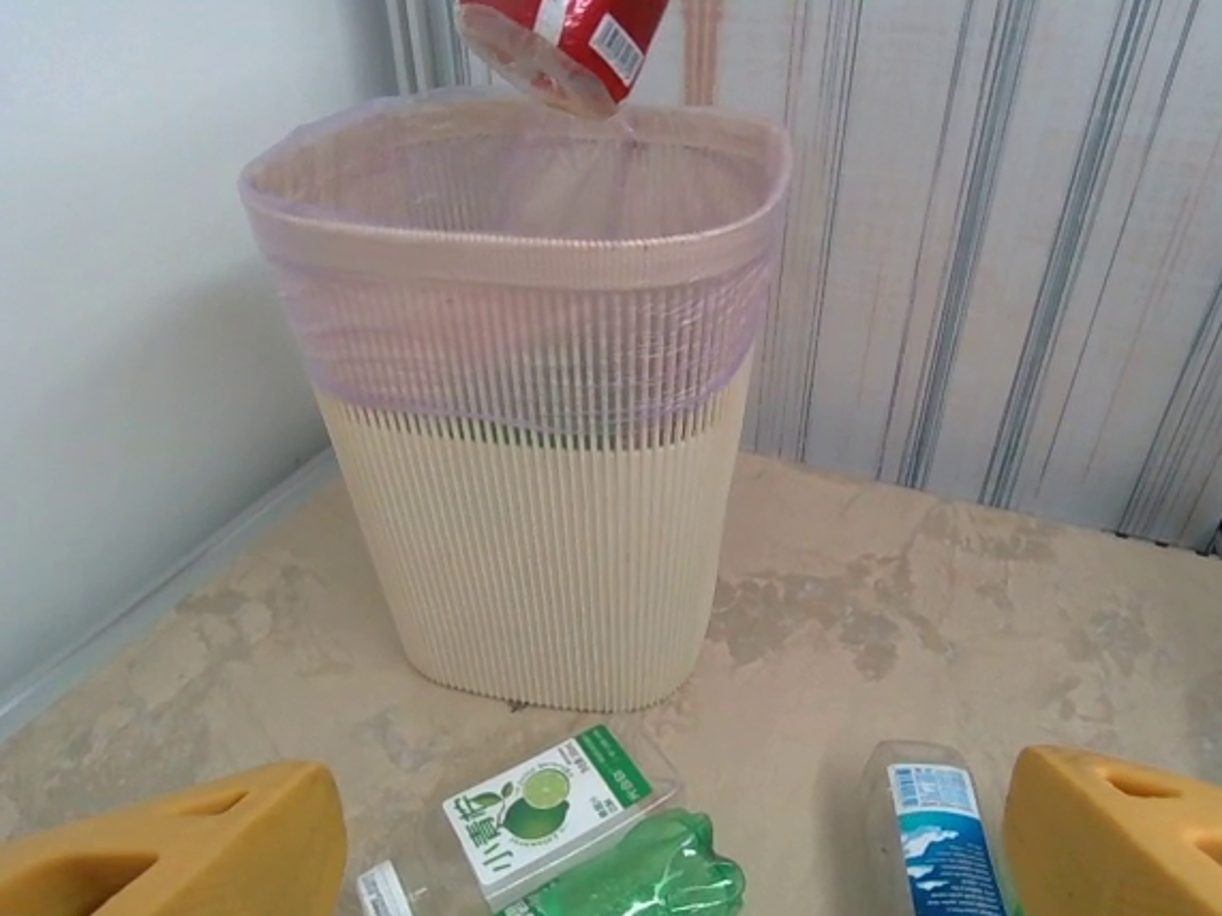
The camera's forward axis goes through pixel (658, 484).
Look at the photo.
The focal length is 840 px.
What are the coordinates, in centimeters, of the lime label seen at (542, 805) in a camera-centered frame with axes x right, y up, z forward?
-5.8, -15.9, 41.1
